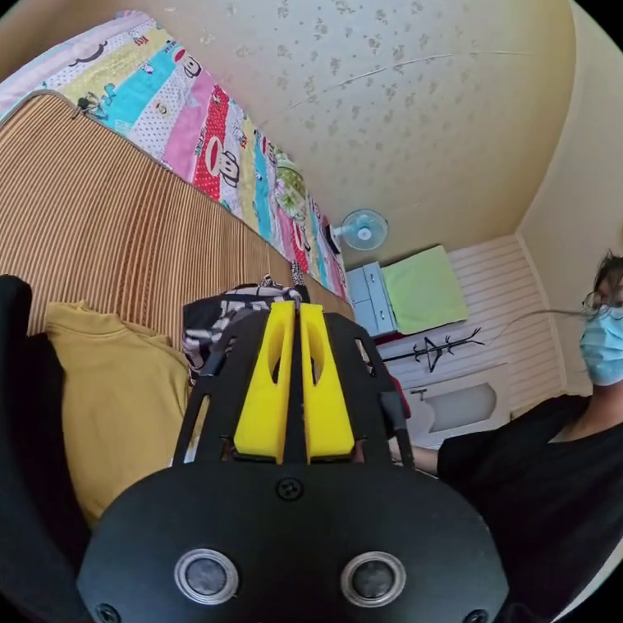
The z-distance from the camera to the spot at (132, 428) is 26.0 centimeters.
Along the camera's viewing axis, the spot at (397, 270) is 286.5 centimeters out.
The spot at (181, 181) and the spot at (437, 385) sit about 311.5 centimeters from each other.
